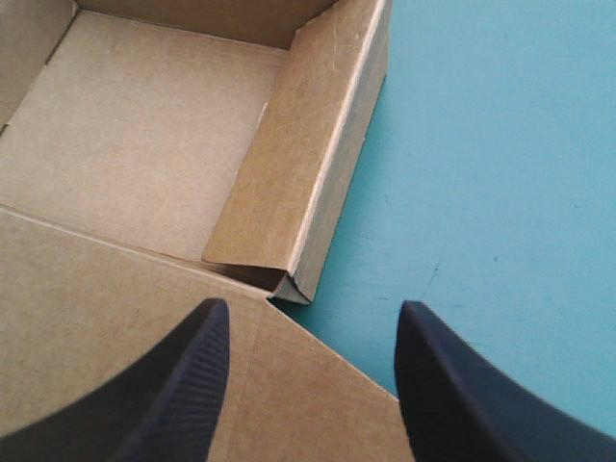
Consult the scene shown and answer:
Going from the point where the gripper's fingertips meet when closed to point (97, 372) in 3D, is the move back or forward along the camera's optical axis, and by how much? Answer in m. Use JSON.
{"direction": "forward", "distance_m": 0.094}

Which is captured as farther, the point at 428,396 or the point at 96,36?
the point at 96,36

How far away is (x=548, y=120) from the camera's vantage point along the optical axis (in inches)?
12.95

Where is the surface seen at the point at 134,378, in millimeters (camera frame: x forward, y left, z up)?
(81, 29, -29)

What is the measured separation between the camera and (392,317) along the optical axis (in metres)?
0.293

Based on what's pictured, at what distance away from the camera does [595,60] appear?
0.340 m

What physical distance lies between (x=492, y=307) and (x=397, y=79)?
0.176 metres

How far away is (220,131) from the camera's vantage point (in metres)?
0.354

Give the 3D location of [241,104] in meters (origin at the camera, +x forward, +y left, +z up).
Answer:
(0.360, 0.050, 0.079)

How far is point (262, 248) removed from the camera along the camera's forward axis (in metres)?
0.239

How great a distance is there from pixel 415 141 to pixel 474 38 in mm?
98

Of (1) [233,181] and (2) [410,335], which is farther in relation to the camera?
(1) [233,181]

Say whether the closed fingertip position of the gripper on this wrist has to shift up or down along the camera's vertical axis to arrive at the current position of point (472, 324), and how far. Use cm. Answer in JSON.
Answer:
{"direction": "down", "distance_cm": 3.8}

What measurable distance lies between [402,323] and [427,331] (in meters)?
0.012

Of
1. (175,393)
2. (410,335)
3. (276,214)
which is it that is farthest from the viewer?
(276,214)

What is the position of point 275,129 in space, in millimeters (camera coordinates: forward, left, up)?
(298, 20, 50)

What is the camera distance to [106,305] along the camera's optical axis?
22.6 cm

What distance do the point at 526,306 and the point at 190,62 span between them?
11.81 inches

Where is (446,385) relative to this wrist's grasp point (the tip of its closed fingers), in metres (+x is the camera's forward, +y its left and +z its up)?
(-0.037, -0.023, 0.001)

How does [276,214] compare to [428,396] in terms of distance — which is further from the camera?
[276,214]

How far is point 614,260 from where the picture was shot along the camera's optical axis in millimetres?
292

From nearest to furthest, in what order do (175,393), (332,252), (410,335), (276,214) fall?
(175,393) → (410,335) → (276,214) → (332,252)

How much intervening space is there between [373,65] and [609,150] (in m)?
0.169

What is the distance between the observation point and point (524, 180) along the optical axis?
0.316 m

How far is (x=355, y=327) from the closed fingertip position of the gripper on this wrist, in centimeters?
17.7

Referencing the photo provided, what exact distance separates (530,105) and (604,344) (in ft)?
0.531

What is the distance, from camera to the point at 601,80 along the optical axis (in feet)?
1.098
